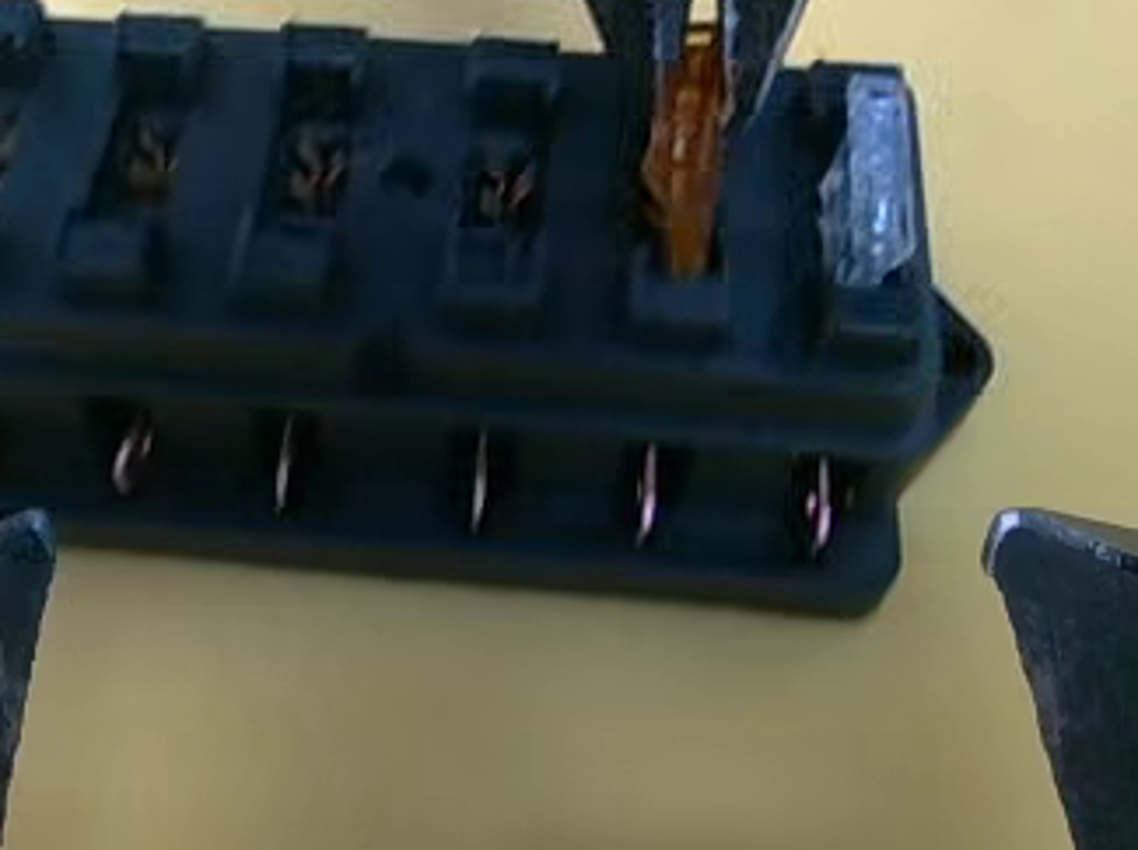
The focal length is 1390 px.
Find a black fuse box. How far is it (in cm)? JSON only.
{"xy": [309, 295], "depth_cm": 11.5}
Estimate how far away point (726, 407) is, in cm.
11.5
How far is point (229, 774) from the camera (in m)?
0.121
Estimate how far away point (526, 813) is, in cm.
11.9
